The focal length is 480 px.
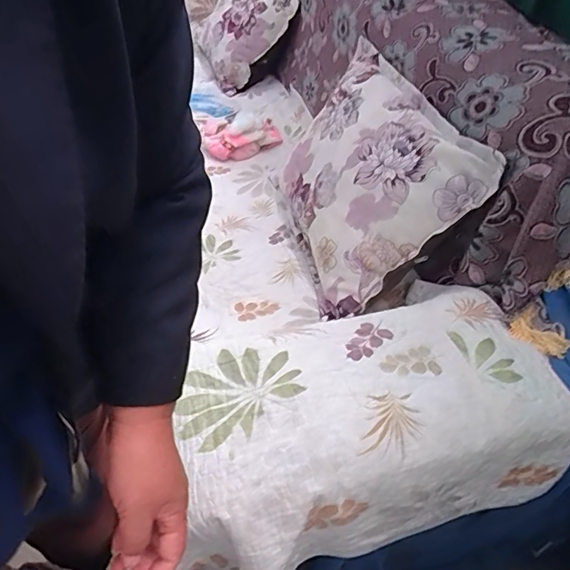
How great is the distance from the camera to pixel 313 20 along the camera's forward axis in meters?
1.601

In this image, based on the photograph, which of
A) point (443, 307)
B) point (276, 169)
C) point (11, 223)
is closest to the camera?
point (11, 223)

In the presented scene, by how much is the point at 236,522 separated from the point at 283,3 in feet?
5.845

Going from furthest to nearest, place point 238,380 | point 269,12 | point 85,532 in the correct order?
point 269,12, point 238,380, point 85,532

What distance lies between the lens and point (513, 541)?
0.963 m

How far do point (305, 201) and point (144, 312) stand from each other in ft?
2.788

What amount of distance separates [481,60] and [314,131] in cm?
41.5

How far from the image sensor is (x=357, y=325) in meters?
0.798

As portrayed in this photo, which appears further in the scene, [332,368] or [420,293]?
[420,293]

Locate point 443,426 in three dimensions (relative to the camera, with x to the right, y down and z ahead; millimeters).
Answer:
(220, 196, 671)

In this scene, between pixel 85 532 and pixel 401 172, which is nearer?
pixel 85 532

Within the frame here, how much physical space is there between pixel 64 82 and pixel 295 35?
179.6 cm

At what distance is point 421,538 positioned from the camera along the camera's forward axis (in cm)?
79.2

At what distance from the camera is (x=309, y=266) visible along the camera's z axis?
1166mm

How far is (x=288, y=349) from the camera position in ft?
2.444

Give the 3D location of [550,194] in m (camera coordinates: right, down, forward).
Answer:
(0.411, -0.141, 0.749)

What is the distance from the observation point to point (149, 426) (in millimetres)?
379

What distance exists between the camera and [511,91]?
0.839 meters

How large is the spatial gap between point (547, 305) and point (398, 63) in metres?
0.670

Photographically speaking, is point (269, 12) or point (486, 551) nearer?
point (486, 551)

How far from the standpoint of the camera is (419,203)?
0.936 m

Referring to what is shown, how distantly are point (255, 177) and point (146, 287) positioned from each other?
1230 mm

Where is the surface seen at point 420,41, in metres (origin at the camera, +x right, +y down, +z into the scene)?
(0.309, -0.556, 1.103)
